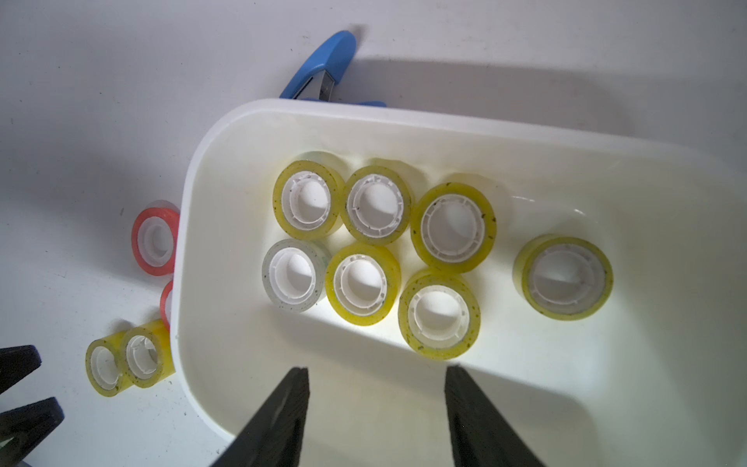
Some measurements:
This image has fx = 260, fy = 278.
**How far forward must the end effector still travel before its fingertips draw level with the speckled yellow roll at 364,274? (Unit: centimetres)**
About 8.6 centimetres.

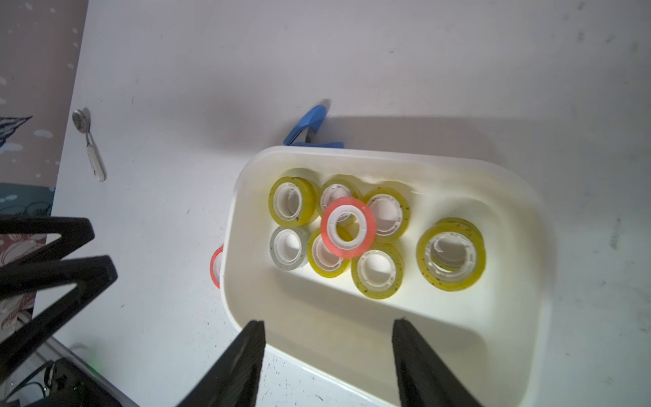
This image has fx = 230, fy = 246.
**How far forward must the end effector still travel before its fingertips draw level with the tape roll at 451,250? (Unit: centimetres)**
About 9.2 centimetres.

